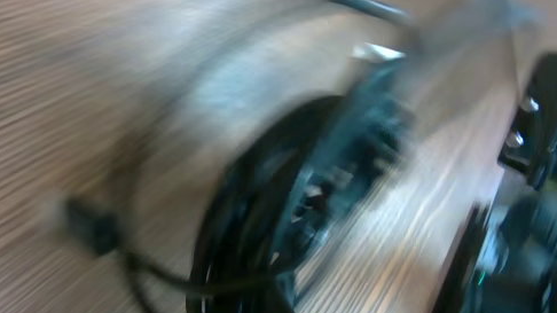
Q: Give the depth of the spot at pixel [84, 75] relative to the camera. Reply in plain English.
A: The scene depth at the spot at pixel [84, 75] is 6.1 in.
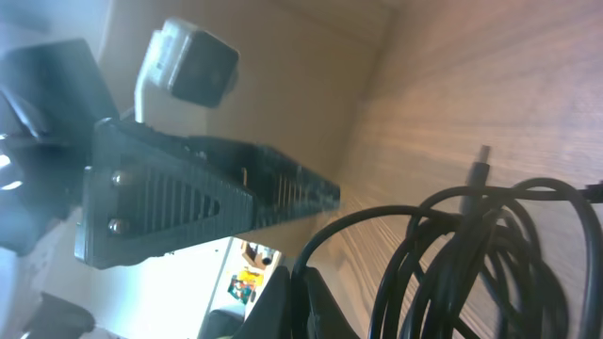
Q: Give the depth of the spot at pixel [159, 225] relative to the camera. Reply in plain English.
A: The scene depth at the spot at pixel [159, 225] is 4.9 in.
